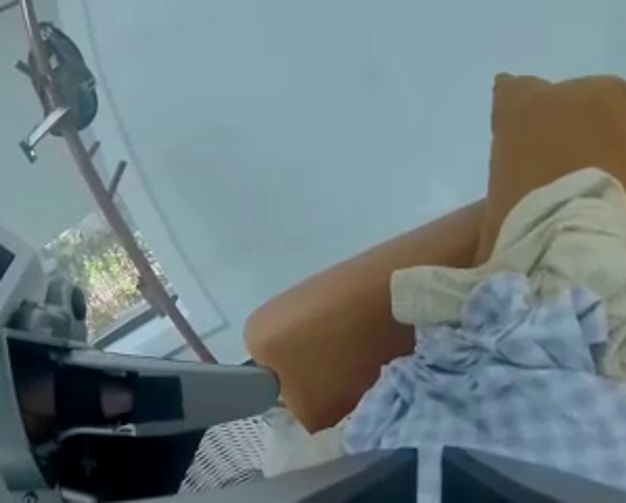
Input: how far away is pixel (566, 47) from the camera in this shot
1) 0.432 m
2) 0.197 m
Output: 1) 0.432 m
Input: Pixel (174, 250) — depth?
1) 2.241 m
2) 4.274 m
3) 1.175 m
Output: 3) 1.175 m
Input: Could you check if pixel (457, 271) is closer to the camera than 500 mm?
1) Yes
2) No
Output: 1) Yes
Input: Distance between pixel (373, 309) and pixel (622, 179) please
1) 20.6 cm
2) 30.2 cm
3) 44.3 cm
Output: 2) 30.2 cm
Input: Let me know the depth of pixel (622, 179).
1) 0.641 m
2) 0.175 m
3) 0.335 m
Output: 2) 0.175 m
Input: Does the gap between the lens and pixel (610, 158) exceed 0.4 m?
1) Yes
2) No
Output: 2) No
